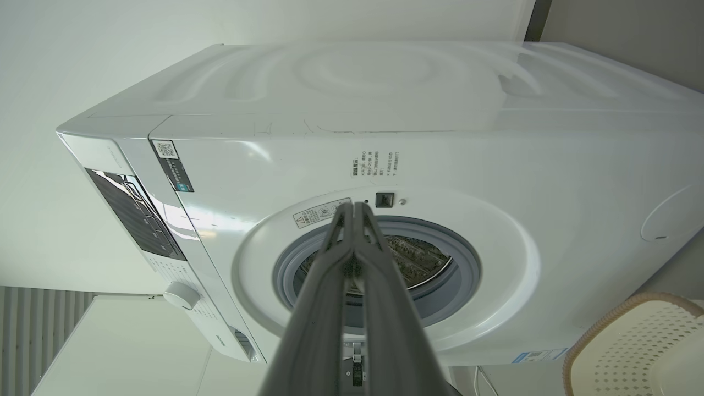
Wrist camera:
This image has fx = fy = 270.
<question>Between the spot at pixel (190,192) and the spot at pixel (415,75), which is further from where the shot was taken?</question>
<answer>the spot at pixel (415,75)</answer>
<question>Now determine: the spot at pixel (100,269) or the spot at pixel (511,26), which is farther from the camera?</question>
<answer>the spot at pixel (100,269)</answer>
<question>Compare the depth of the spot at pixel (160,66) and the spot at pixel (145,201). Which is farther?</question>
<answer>the spot at pixel (160,66)</answer>
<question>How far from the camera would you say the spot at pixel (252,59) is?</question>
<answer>20.5 in</answer>
